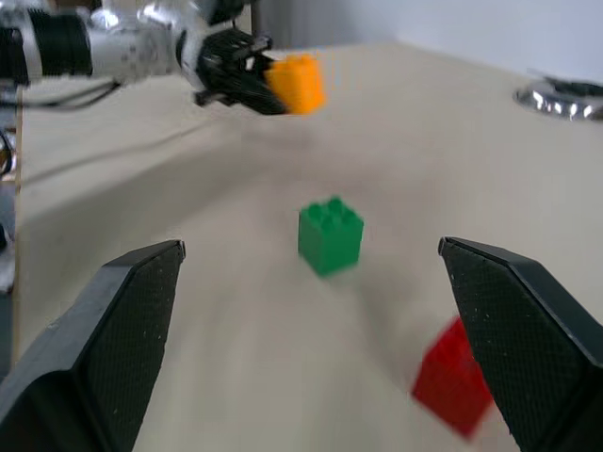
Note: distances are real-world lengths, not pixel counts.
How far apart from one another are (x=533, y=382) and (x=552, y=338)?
10mm

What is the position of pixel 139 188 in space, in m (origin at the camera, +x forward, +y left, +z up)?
(0.344, 0.145, 0.032)

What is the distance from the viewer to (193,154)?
0.397 metres

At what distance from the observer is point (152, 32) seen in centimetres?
33.4

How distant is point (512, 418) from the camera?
71 millimetres

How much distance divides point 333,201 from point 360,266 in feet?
0.161

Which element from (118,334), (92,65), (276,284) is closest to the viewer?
(118,334)

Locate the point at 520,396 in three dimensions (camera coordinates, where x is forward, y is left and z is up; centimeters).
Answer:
(6.9, -4.2, -3.3)

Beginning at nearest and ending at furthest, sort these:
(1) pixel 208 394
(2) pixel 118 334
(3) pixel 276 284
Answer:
1. (2) pixel 118 334
2. (1) pixel 208 394
3. (3) pixel 276 284

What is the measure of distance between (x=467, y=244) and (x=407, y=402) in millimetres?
118

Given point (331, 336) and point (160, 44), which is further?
point (160, 44)

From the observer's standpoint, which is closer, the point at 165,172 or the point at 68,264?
the point at 68,264

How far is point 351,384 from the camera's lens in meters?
0.185

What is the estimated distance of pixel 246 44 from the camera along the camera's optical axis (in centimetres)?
34.1

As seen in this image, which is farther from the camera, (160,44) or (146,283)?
(160,44)

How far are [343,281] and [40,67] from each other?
0.964 ft

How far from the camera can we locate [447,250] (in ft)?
0.340

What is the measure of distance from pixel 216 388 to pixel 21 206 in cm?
26.0

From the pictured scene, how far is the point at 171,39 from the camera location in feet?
1.114

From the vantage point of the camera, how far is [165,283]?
88mm

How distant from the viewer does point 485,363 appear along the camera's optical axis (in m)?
0.080

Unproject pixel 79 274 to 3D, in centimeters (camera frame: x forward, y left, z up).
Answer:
(25.3, 14.9, -3.6)

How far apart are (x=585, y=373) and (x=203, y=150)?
0.392 metres
